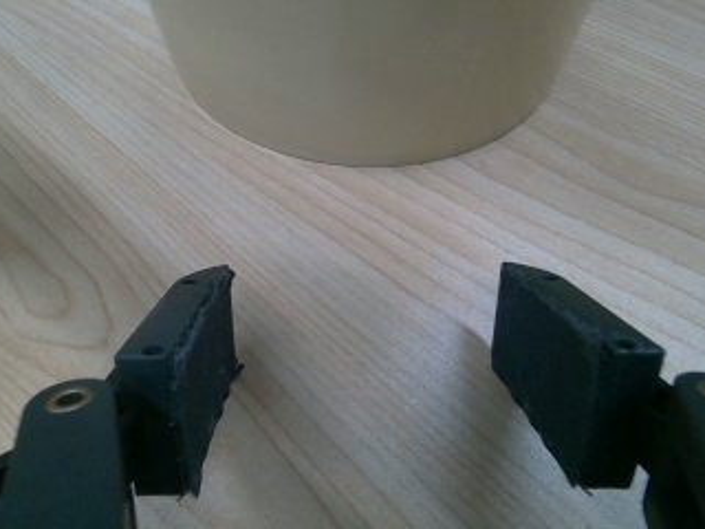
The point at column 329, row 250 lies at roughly 12.2 cm from the camera.
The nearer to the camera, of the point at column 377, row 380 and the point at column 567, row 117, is the point at column 377, row 380.
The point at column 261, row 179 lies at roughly 13.3 cm from the camera.
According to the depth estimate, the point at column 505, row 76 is 12.5 cm from the camera.
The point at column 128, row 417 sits 6.0 cm from the camera.
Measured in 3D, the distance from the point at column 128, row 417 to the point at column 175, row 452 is 0.8 cm.
